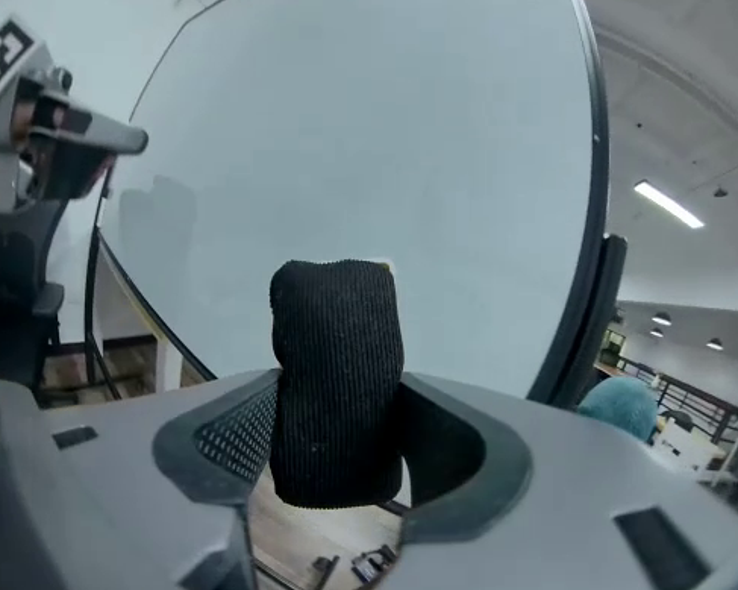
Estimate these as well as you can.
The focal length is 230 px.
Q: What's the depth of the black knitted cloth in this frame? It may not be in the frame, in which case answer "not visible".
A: Approximately 9.8 centimetres
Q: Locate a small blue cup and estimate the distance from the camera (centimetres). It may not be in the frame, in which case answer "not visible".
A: not visible
